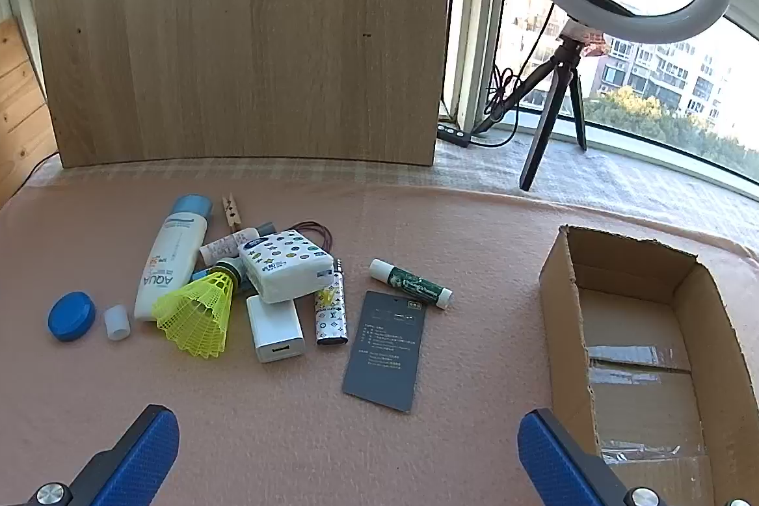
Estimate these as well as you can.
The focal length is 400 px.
Which side of the round blue lid is the wooden clothespin on, right or left? right
If a caption for this image read 'the round blue lid is on the left, the white patterned tissue pack is on the right', would the caption contain an error? no
With x set to the patterned lighter's center column, would img[:, x:] contain the white sunscreen bottle at (170, 259)'s center? no
In the image, which direction should the white sunscreen bottle at (170, 259) be nudged to increase its distance from the patterned lighter, left or right? left
If the camera had to face the small translucent cap at (118, 322) squarely, which way would it rotate, left or right? left
If I drag the white patterned tissue pack straight toward the small translucent cap at (118, 322), which way does it move in the image, left or right? left
